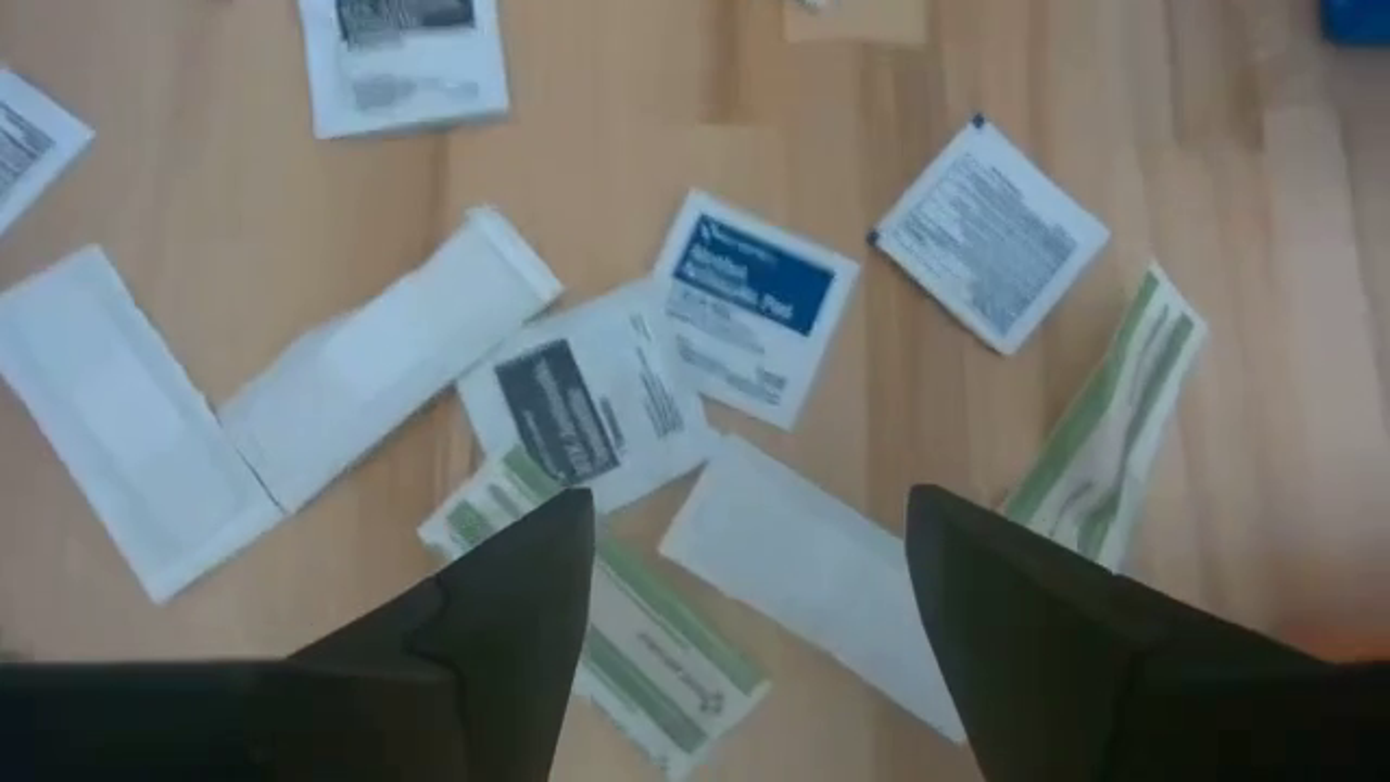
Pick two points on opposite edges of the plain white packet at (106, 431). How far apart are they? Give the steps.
Physical span: about 3.5 cm
Endpoints: (64, 460), (186, 378)
Apparent span = sqrt((186 - 64)^2 + (460 - 378)^2) = 147 px
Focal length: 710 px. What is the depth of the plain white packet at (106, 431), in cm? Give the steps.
Distance from the camera = focal length * physical span / apparent span = 710 * 3.5 / 147 = 16.9 cm
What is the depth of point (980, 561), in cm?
8.3
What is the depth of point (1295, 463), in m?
0.185
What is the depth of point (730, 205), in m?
0.190
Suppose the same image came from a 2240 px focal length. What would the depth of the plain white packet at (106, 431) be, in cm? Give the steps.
Distance from the camera = focal length * physical span / apparent span = 2240 * 3.5 / 147 = 53.3 cm
